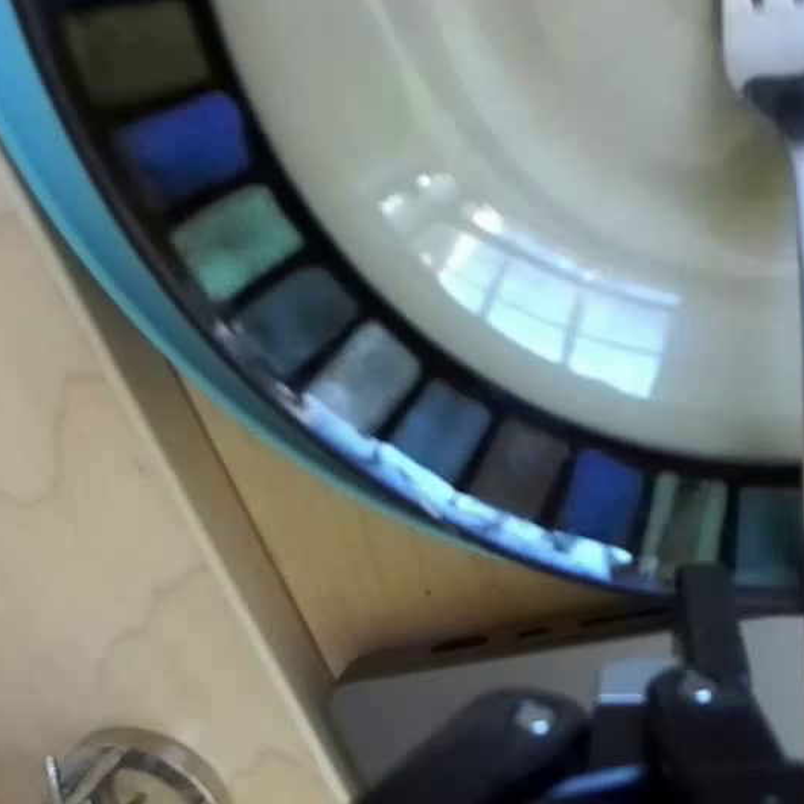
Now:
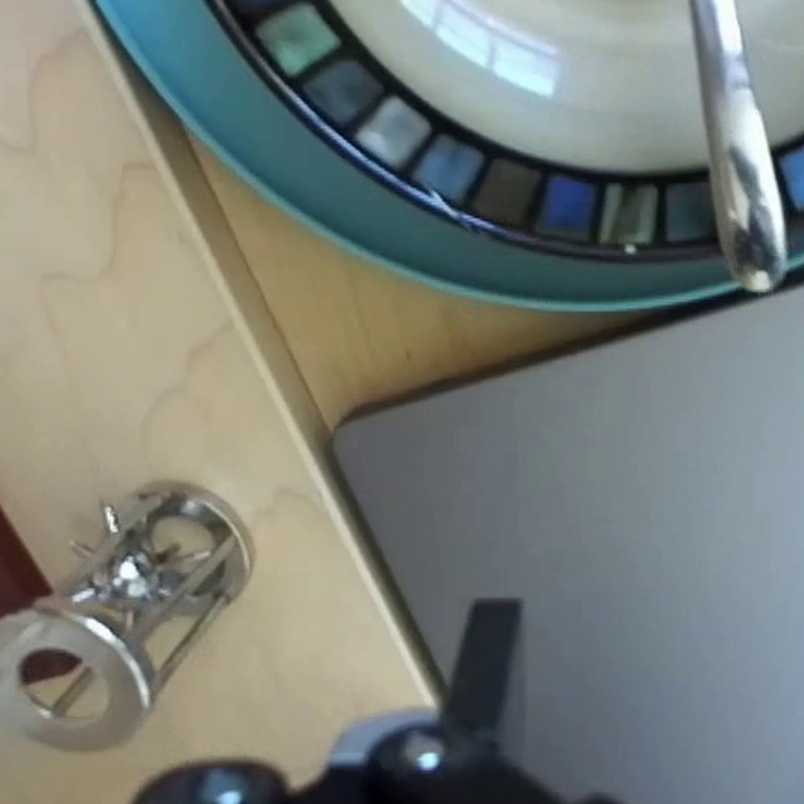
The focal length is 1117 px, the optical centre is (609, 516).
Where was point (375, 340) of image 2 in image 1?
[388, 578]
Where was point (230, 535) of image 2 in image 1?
[203, 801]
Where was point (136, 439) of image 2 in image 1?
[90, 679]
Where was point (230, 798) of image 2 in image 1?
on the gripper
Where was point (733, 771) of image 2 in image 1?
out of view
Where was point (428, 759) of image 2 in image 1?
on the gripper
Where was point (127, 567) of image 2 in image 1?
out of view
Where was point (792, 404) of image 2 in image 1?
out of view
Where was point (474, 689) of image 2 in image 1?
on the gripper
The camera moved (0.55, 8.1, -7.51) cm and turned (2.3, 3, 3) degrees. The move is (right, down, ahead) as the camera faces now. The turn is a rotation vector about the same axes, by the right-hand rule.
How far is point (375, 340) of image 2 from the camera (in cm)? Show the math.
In image 1: (388, 578)
Lens distortion: small
Without the rotation = (388, 578) rotated by (-2.3, -3, -3) degrees = (331, 637)
Shift in y = 637 − 340 = 297 px
Pixels from centre = 637 − 516 = 121 px
Depth = (focal length × move down − pixels from centre × move ahead) / shift = (1117 × 8.1 − 121 × (-7.51)) / 297 = (9047.7 − (-908.71)) / 297 = 9956.41 / 297 = 33.5 cm
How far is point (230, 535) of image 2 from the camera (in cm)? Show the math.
In image 1: (203, 801)
Lens distortion: small
Without the rotation = (203, 801) rotated by (-2.3, -3, -3) degrees = (148, 879)
Shift in y = 879 − 535 = 344 px
Pixels from centre = 879 − 516 = 363 px
Depth = (focal length × move down − pixels from centre × move ahead) / shift = (1117 × 8.1 − 363 × (-7.51)) / 344 = (9047.7 − (-2726.13)) / 344 = 11773.83 / 344 = 34.2 cm
